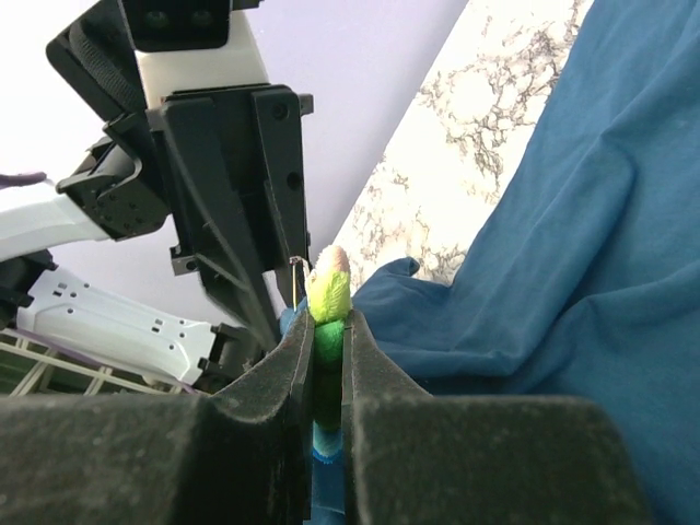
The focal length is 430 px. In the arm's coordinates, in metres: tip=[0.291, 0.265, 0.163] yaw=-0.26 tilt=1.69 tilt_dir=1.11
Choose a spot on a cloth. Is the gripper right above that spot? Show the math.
Cloth: at (572, 298)
Spot straight below the gripper: (612, 441)
Offset right in the image ≈ 0.026 m, ignoring height (the point only appears left of the landing spot because of the viewpoint)
Offset up in the image ≈ 0.067 m
Image right, in the arm's axes = (cos(yaw), sin(yaw)) = (cos(-0.26), sin(-0.26)) = (0.966, -0.257)
Image up, in the arm's axes = (-sin(yaw), cos(yaw)) = (0.257, 0.966)
Move = offset right × image right + offset up × image up = 0.026 × (0.966, -0.257) + 0.067 × (0.257, 0.966) = (0.042, 0.058) m
Target = tip + move = (0.291, 0.265) + (0.042, 0.058) = (0.333, 0.323) m
Length of the move = √(0.042² + 0.058²) = 0.072 m
Lined up (within 0.02 m)? 0.072 ≥ 0.02, so no
